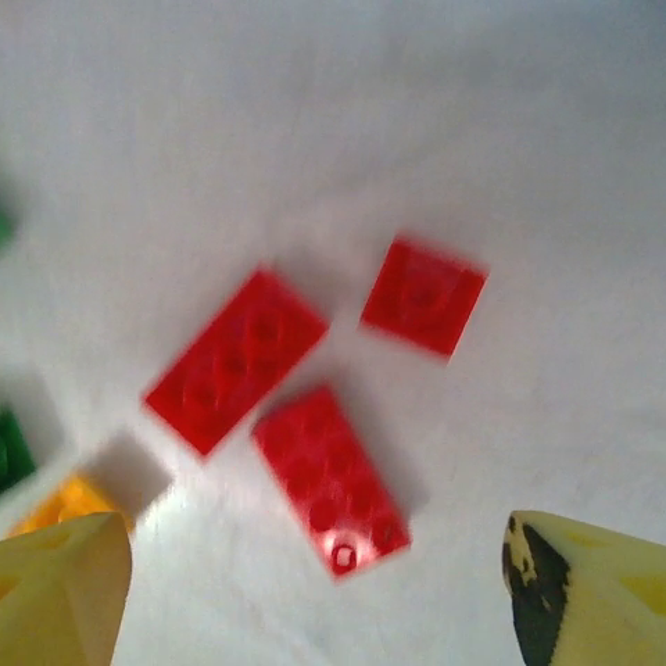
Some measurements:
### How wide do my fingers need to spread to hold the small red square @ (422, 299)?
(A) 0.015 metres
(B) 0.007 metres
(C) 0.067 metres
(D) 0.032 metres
D

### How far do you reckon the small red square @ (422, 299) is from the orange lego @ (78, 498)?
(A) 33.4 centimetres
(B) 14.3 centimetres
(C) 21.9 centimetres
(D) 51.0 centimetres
B

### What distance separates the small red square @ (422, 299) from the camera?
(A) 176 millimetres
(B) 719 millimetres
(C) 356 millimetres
A

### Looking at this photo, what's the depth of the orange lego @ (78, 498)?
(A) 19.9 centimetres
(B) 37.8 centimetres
A

